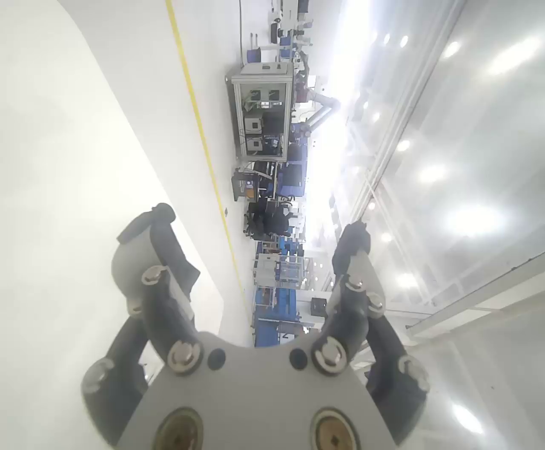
The camera is separated from pixel (431, 251) by 25.0 ft.
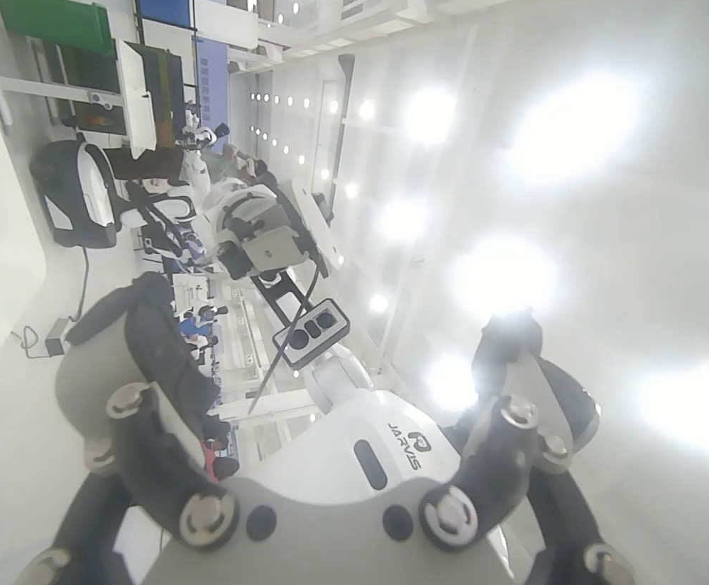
The camera is separated from pixel (708, 328) by 14.3 ft.
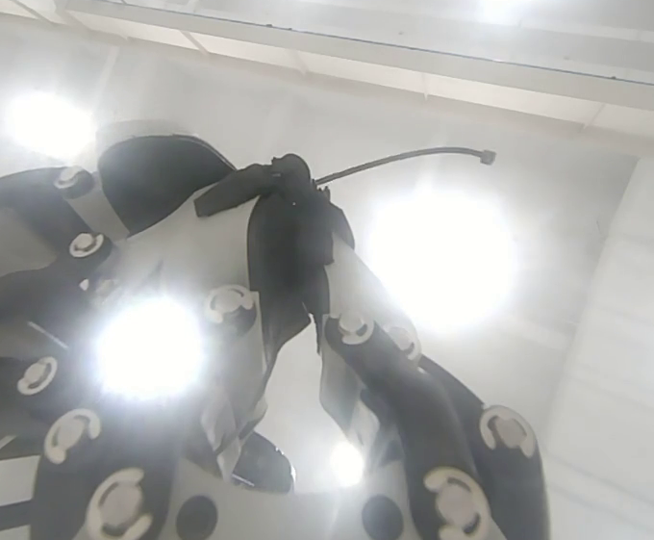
The camera is separated from pixel (616, 449) by 18.5 ft.
